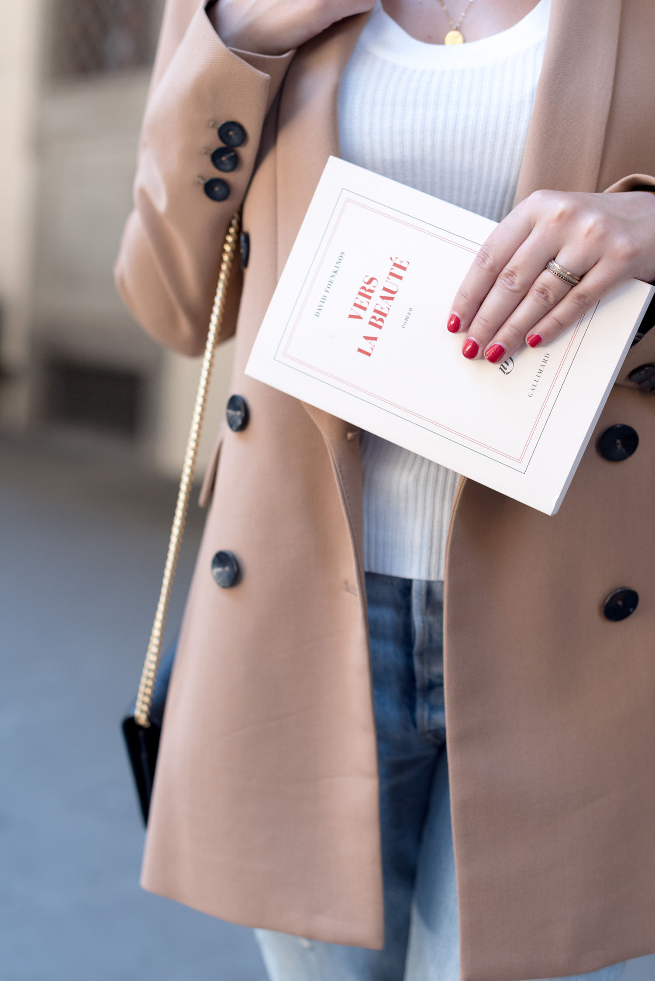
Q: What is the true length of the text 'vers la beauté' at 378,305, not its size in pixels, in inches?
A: 2.4in
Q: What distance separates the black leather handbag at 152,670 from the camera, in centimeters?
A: 99.8cm
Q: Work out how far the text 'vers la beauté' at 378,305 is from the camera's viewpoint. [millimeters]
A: 799mm
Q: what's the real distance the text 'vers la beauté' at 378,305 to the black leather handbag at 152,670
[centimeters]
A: 34.9cm
